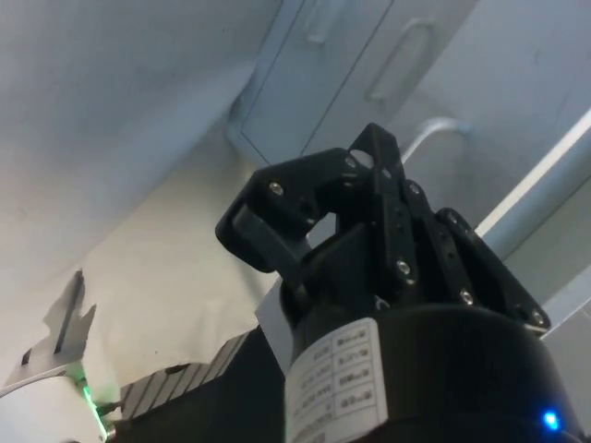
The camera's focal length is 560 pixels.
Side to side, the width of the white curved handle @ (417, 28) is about 2.4 centimetres.
